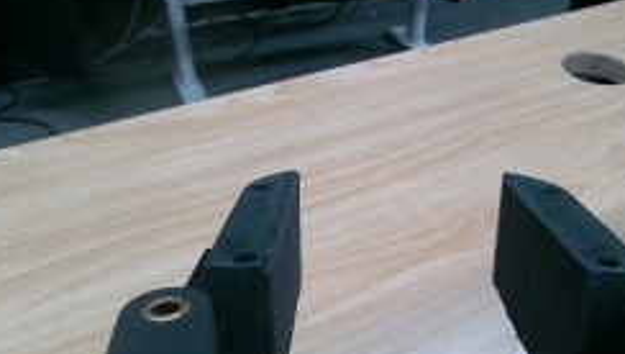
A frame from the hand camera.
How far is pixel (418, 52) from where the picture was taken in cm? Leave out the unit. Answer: 41.6
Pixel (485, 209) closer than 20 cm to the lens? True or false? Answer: false
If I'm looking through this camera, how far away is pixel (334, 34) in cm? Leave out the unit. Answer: 191.8
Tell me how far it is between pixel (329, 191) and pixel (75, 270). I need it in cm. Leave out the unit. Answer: 12.7
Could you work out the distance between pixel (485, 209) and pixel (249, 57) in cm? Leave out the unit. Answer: 158.9
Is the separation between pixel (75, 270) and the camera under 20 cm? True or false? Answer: false
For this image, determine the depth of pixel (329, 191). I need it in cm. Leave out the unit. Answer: 29.5
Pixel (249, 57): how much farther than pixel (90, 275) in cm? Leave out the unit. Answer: 153.8
